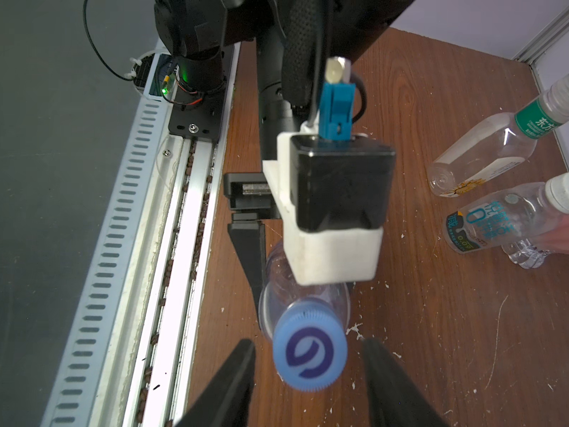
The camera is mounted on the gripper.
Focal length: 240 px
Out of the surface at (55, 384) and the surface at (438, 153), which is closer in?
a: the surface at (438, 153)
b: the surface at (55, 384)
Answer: b: the surface at (55, 384)
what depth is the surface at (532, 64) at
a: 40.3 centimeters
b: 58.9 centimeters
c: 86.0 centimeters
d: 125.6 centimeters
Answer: b: 58.9 centimeters
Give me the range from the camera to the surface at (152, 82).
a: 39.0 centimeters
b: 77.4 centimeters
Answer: a: 39.0 centimeters
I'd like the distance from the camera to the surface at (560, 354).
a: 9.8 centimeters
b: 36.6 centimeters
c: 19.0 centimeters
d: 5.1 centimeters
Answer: b: 36.6 centimeters
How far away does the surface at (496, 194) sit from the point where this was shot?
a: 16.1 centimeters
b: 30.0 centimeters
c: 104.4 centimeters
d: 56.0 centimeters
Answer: b: 30.0 centimeters
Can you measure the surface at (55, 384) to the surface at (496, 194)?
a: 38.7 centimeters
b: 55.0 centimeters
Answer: b: 55.0 centimeters
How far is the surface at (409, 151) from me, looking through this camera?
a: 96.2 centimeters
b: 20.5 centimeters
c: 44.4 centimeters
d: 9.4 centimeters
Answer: c: 44.4 centimeters
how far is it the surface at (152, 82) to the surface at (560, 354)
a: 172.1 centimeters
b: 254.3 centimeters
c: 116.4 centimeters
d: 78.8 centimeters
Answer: d: 78.8 centimeters
